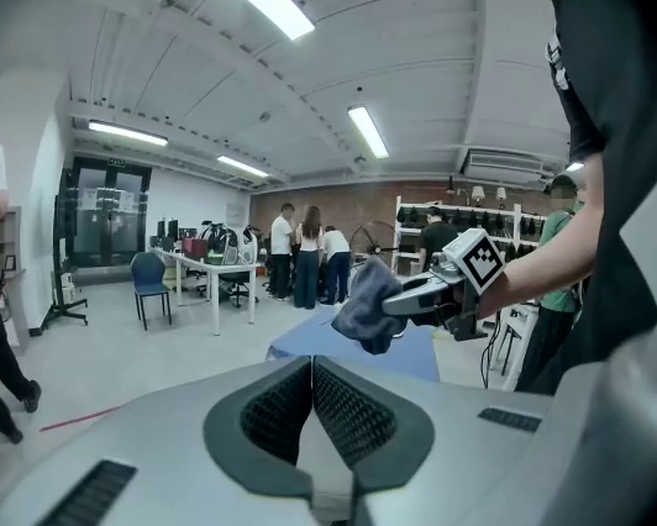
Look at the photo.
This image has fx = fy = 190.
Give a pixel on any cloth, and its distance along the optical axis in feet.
366,304, 0.9 ft
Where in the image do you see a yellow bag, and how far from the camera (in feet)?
Not in this picture.
